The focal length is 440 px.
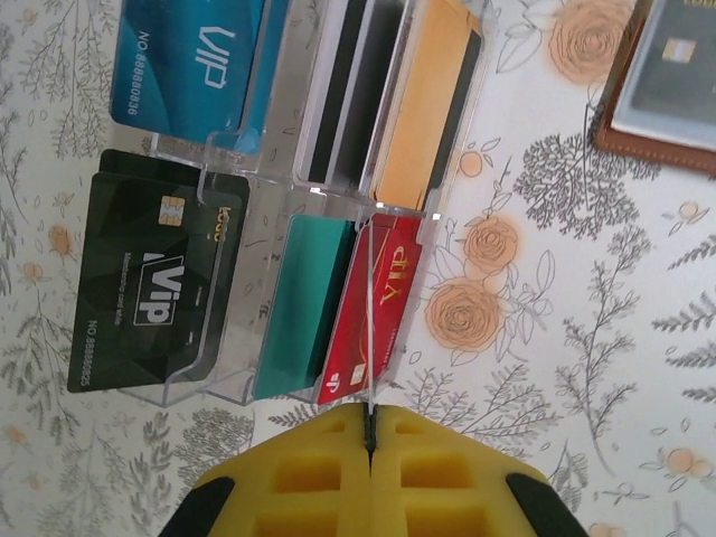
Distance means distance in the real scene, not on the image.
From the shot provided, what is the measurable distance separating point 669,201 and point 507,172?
0.246 feet

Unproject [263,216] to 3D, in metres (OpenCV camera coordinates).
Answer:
(-0.058, -0.031, 0.256)

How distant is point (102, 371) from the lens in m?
0.169

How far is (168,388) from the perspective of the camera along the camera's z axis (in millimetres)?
180

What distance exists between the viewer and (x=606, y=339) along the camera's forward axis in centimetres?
21.9

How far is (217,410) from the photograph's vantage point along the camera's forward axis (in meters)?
0.289

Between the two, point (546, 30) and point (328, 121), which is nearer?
point (328, 121)

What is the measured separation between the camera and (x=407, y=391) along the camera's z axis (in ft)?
0.824

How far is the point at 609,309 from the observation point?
0.710 ft

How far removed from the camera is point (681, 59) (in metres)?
0.186

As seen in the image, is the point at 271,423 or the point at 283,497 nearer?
the point at 283,497

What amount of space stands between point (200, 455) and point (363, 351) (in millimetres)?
166

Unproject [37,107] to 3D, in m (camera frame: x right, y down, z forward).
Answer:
(-0.219, -0.109, 0.292)

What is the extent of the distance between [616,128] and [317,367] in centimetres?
17.7

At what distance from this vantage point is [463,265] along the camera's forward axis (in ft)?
0.763

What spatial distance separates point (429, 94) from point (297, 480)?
0.161 metres

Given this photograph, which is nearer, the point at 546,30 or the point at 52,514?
the point at 546,30
